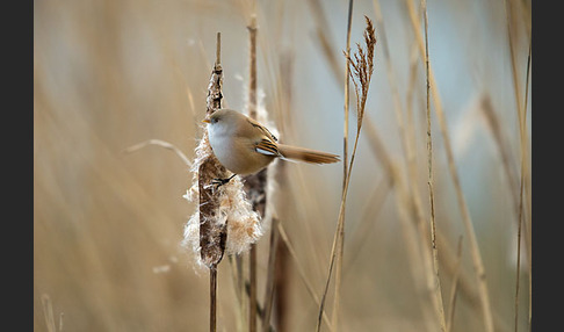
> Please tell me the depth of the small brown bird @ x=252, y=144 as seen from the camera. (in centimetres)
88.5
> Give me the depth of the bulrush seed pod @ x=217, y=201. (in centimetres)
85.8
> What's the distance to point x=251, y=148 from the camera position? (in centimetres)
88.4
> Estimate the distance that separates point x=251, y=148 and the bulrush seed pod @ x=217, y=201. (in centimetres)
7.2
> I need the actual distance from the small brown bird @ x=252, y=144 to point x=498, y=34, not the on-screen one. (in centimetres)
41.0
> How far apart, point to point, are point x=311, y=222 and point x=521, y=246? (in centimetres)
28.6
